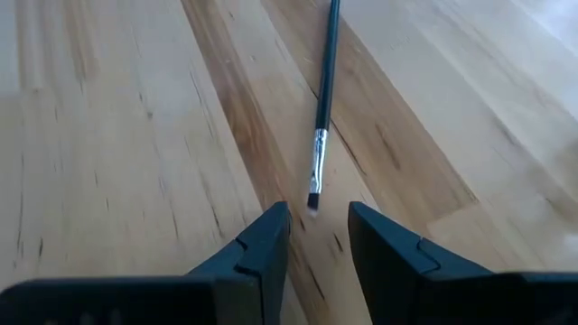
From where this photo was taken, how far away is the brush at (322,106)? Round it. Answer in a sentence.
The brush at (322,106) sits about 0.14 m away.

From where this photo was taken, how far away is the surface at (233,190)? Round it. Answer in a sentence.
The surface at (233,190) sits about 0.11 m away.

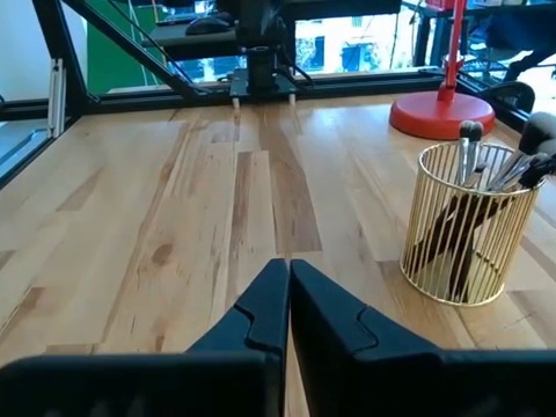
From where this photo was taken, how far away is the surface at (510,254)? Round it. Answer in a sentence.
The surface at (510,254) sits about 0.29 m away.

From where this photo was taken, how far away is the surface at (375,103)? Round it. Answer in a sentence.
The surface at (375,103) sits about 0.69 m away.

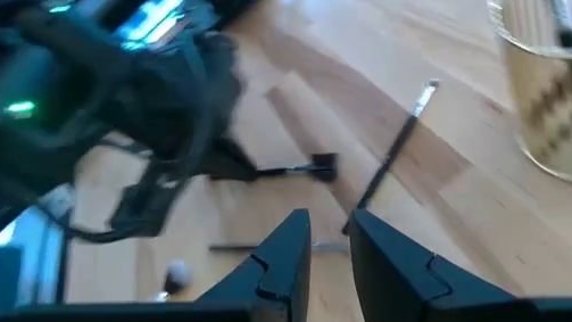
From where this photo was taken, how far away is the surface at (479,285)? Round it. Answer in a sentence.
The surface at (479,285) sits about 0.06 m away.

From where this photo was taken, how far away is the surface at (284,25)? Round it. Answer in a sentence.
The surface at (284,25) sits about 0.47 m away.

